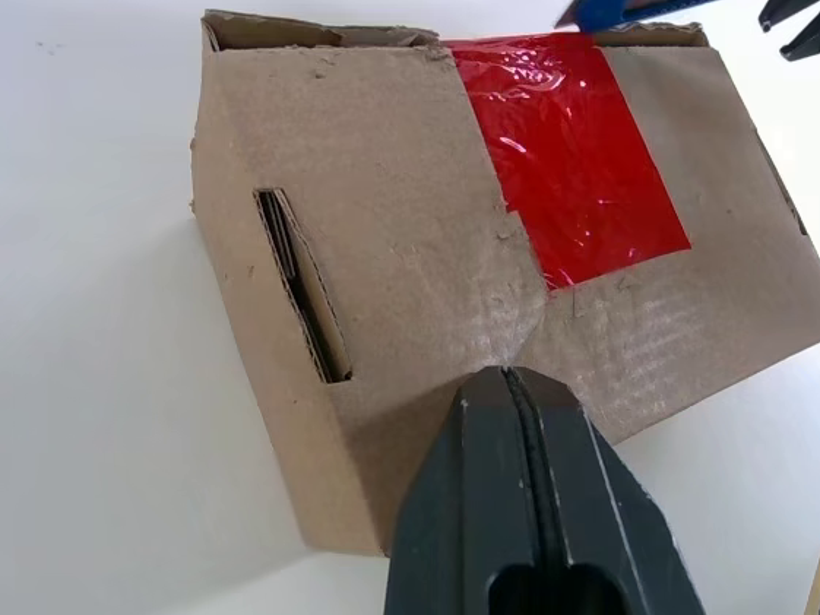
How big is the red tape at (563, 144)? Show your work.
True span ≈ 5.7 cm
Edges: (517, 37), (617, 269)
Span in pixels = √((617 − 517)² + (269 − 37)²) = 253 px
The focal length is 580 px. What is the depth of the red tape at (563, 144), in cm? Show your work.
Depth = focal length × true span ÷ span in pixels = 580 × 5.7 ÷ 253 = 13.1 cm
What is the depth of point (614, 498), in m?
0.063
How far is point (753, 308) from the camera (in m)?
0.136
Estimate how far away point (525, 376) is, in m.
0.092
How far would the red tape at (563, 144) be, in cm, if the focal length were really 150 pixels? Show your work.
Depth = focal length × true span ÷ span in pixels = 150 × 5.7 ÷ 253 = 3.4 cm
